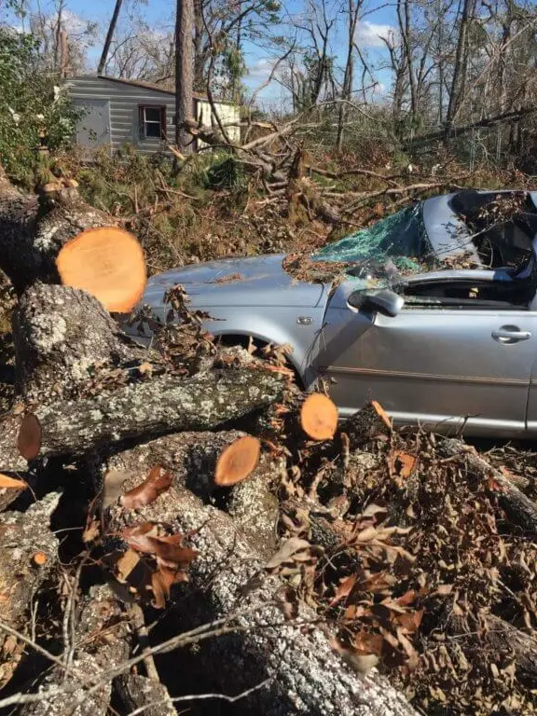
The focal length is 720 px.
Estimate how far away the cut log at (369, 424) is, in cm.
392.0
